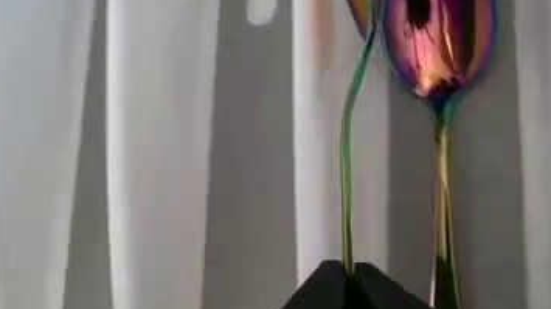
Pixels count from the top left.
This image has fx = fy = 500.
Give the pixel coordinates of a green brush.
This image doesn't seem to have a green brush in it.
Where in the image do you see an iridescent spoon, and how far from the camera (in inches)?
348,106, 5.5 inches
